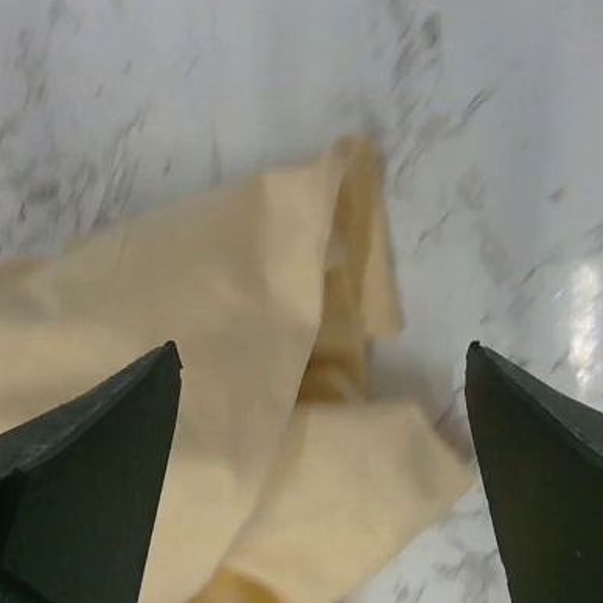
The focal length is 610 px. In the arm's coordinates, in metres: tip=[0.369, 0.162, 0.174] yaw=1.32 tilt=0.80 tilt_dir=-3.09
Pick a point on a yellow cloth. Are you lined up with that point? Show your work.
Yellow cloth: at (302, 484)
Where the gripper would land if lowered straight down: (419, 284)
Error right in the picture ≈ -0.045 m
Error up in the picture ≈ -0.087 m
Picture right, in the arm's axes = (cos(yaw), sin(yaw)) = (cos(1.32), sin(1.32)) = (0.248, 0.969)
Picture up, in the arm's axes = (-sin(yaw), cos(yaw)) = (-0.969, 0.248)
Move = error right * picture right + error up * picture up = -0.045 * (0.248, 0.969) + (-0.087) * (-0.969, 0.248) = (0.073, -0.065) m
New position = tip + move = (0.369, 0.162) + (0.073, -0.065) = (0.442, 0.097) m
Length of the move = sqrt(0.073^2 + (-0.065)^2) = 0.098 m
Lined up (within 0.02 m)? 0.098 >= 0.02, so no
